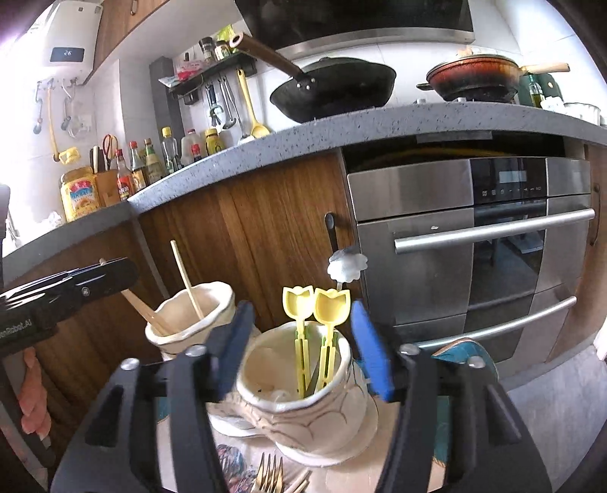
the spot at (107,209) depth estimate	358 mm.
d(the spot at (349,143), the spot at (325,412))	297 mm.
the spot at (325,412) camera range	115 mm.
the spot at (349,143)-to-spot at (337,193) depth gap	59 mm.
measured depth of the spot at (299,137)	295 mm.
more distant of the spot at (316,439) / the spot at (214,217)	The spot at (214,217).
